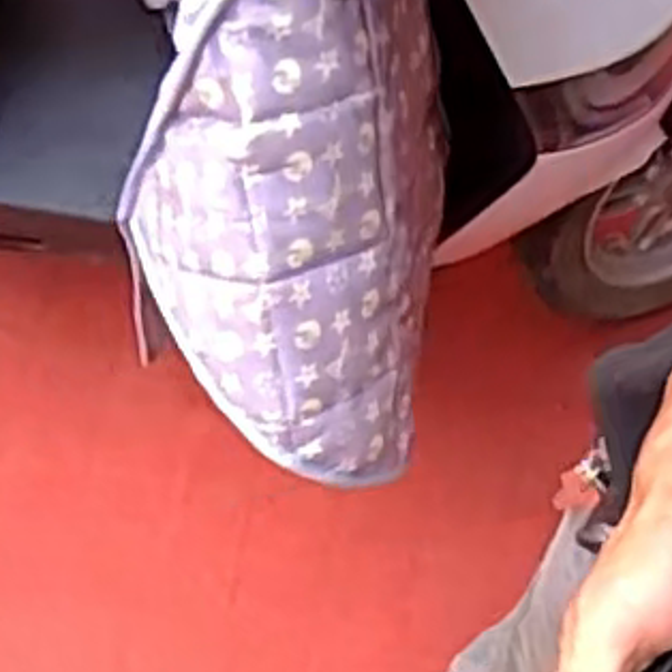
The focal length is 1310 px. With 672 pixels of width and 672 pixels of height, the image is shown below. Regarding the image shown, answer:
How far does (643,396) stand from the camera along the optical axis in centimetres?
64.7

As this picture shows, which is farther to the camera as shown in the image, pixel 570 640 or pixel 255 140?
pixel 255 140

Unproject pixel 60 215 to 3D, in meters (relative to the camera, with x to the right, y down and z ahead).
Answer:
(-0.278, -0.120, 1.377)

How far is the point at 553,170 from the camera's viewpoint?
1.11 meters

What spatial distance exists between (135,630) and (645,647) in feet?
3.85

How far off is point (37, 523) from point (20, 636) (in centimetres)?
13.4

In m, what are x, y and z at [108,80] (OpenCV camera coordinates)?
(-0.221, -0.246, 1.336)

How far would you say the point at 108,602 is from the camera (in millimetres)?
1527

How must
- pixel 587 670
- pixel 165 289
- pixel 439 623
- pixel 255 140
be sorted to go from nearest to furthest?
1. pixel 587 670
2. pixel 255 140
3. pixel 165 289
4. pixel 439 623

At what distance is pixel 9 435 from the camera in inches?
63.98

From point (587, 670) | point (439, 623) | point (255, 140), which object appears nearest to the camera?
point (587, 670)

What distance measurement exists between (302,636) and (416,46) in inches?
32.72

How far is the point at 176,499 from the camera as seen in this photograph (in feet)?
5.14

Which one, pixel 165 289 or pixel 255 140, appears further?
pixel 165 289

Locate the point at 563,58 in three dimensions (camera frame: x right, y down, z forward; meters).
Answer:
(0.174, -0.208, 1.015)

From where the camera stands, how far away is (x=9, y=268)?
172.2 cm

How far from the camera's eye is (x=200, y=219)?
0.79 metres

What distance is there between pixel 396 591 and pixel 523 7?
762 millimetres

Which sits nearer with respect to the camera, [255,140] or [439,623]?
[255,140]

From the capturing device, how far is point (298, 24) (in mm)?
731

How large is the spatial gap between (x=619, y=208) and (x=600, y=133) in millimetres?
406

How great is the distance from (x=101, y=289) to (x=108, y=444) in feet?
0.70

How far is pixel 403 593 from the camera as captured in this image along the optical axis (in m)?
1.51
